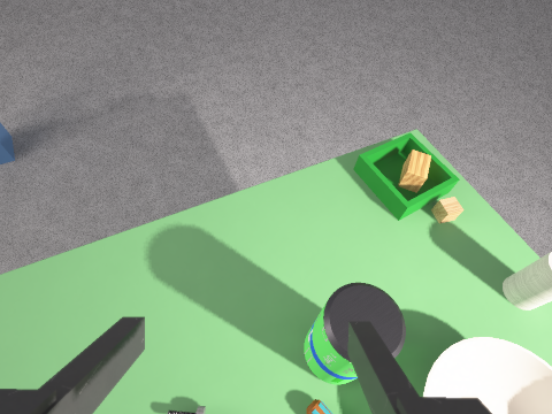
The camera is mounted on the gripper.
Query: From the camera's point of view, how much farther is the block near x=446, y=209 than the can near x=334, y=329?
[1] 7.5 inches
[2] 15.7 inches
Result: 1
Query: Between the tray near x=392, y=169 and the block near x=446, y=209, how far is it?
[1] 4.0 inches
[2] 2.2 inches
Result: 1
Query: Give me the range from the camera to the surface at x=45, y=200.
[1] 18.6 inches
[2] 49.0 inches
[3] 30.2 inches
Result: 2
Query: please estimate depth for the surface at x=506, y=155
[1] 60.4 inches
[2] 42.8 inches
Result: 1
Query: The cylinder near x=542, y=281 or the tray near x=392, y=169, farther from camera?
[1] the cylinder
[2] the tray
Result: 2
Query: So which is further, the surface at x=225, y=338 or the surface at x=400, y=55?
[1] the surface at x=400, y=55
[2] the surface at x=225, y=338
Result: 1
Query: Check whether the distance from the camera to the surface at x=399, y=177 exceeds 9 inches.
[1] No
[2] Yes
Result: 2
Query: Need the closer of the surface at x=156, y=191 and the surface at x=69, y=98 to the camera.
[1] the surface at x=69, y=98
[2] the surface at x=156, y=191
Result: 2
